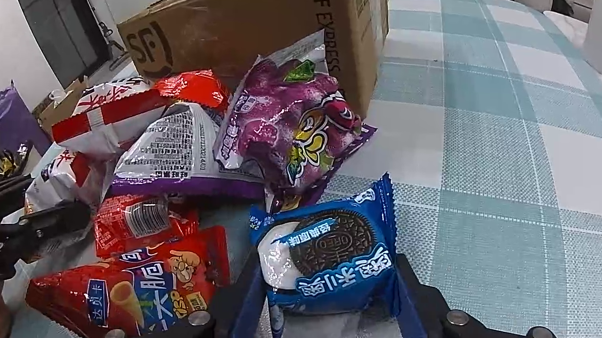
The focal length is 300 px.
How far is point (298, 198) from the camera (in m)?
0.164
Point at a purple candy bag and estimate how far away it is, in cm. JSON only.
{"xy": [290, 121], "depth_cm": 14.3}
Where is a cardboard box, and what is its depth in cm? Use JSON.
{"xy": [239, 14], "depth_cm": 15.7}
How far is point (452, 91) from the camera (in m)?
0.224
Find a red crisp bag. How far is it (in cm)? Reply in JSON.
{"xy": [128, 222], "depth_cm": 15.4}
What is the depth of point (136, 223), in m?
0.155
